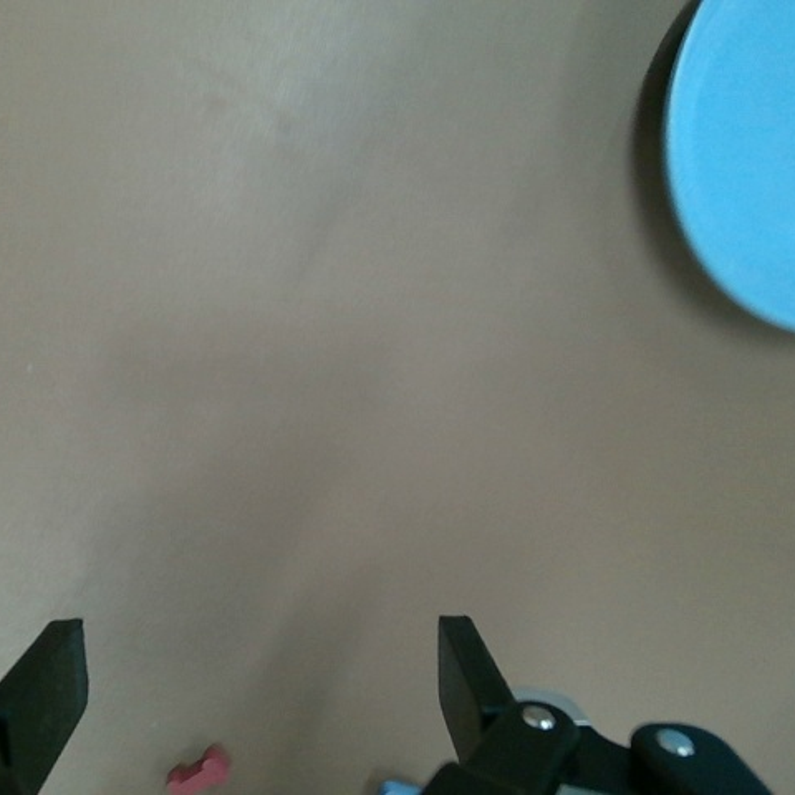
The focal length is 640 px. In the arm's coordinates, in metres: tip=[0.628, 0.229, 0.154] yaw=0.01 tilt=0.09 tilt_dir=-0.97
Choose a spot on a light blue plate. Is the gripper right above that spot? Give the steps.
Light blue plate: pixel (764, 166)
Spot straight below the gripper: (262, 460)
Offset right in the picture ~ 0.243 m
Offset up in the picture ~ 0.141 m
Picture right, in the arm's axes = (cos(yaw), sin(yaw)) = (cos(0.01), sin(0.01)) = (1.000, 0.010)
Picture up, in the arm's axes = (-sin(yaw), cos(yaw)) = (-0.010, 1.000)
Move = offset right * picture right + offset up * picture up = 0.243 * (1.000, 0.010) + 0.141 * (-0.010, 1.000) = (0.242, 0.143) m
New position = tip + move = (0.628, 0.229) + (0.242, 0.143) = (0.870, 0.372) m
Distance to move = sqrt(0.242**2 + 0.143**2) = 0.281 m
Lined up (within 0.02 m)? 0.281 >= 0.02, so no
